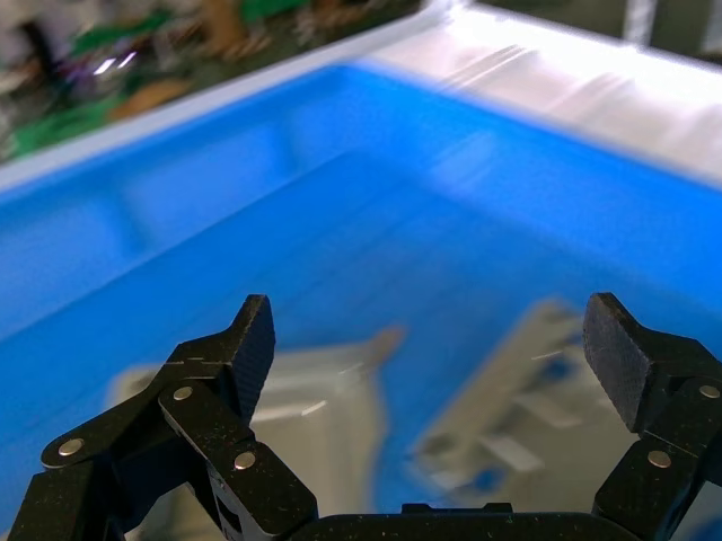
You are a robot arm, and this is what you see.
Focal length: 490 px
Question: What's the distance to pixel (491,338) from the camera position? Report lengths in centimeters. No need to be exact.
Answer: 29 centimeters

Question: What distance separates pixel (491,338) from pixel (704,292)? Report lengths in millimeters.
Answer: 132 millimeters

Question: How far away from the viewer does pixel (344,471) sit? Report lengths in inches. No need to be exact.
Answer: 9 inches

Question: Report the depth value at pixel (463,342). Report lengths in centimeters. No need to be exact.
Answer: 29 centimeters

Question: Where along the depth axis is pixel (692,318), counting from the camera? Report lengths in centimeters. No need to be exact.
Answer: 28 centimeters

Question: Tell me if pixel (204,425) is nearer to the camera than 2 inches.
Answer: no

